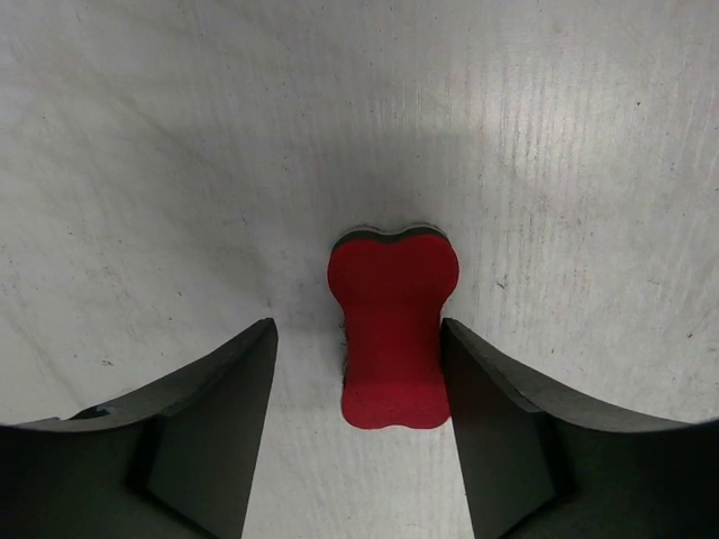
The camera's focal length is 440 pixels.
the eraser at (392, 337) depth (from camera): 5.5 inches.
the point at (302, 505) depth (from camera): 7.9 inches.
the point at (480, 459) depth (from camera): 3.9 inches.
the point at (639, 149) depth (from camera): 5.1 inches.
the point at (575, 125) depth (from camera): 5.1 inches.
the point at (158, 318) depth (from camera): 6.4 inches.
